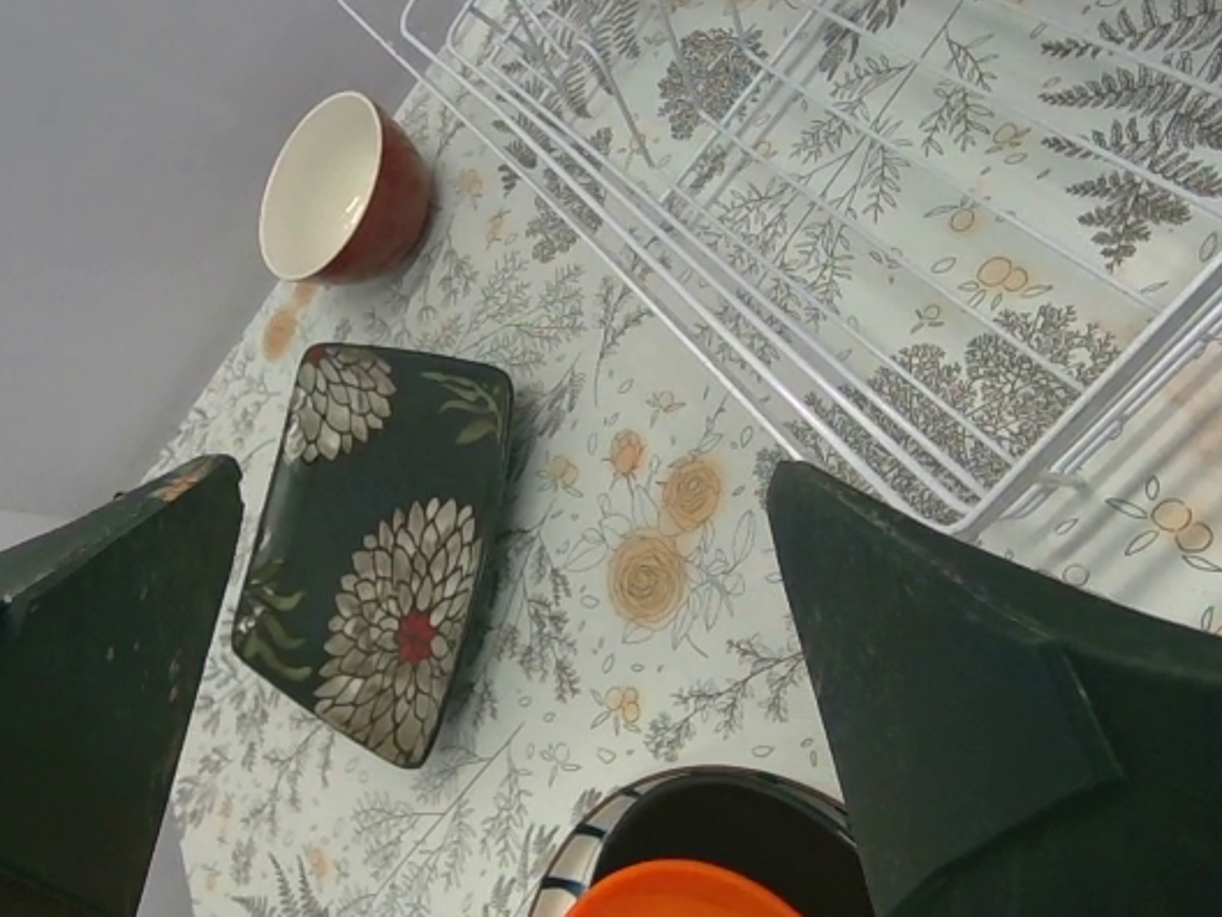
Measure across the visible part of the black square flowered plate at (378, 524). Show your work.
Actual size ≈ 19.3 cm
Edge pixels: (329, 723), (424, 355)
Apparent size = √((424 − 329)² + (723 − 355)²) = 380 px
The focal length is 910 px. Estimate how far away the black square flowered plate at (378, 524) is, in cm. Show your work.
Depth = focal length × actual size / apparent size = 910 × 19.3 / 380 = 46.2 cm
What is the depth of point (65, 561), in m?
0.097
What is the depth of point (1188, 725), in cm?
5.9
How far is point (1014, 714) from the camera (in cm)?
7.8
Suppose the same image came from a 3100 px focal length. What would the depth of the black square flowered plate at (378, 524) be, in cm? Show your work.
Depth = focal length × actual size / apparent size = 3100 × 19.3 / 380 = 157.4 cm
